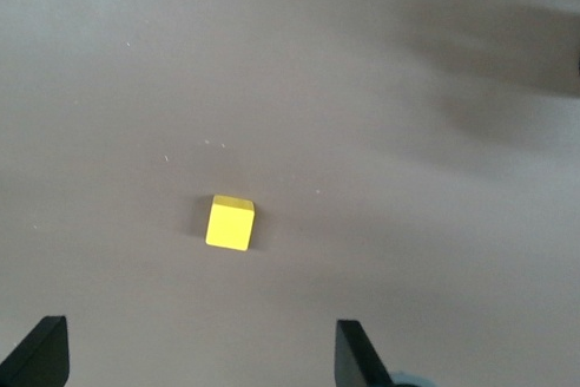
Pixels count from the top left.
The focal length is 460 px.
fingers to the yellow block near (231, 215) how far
about 36.5 centimetres
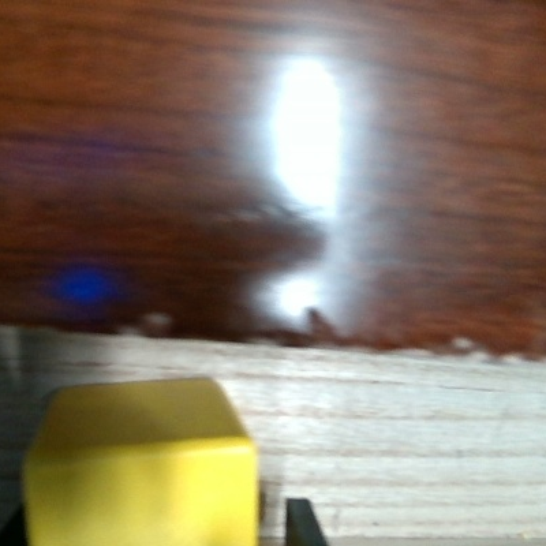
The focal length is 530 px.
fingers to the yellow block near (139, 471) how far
about 6.4 centimetres
